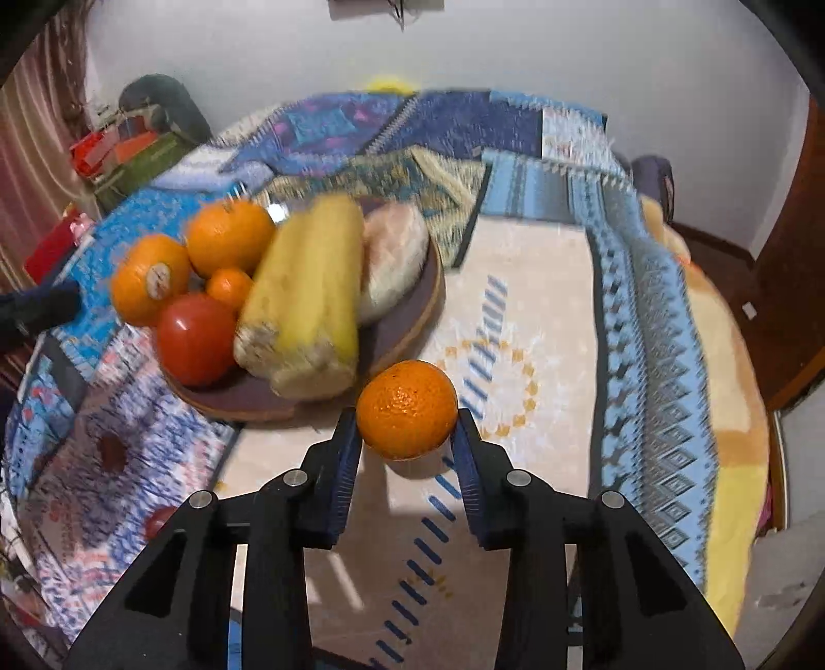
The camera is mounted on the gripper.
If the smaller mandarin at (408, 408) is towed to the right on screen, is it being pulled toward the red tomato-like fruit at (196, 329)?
no

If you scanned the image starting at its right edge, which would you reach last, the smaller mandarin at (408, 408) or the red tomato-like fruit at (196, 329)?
the red tomato-like fruit

